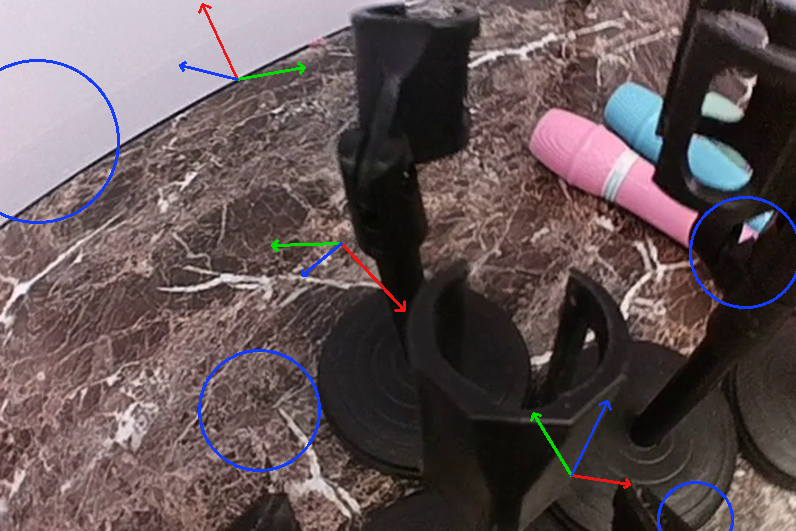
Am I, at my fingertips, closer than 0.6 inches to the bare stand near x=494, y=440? no
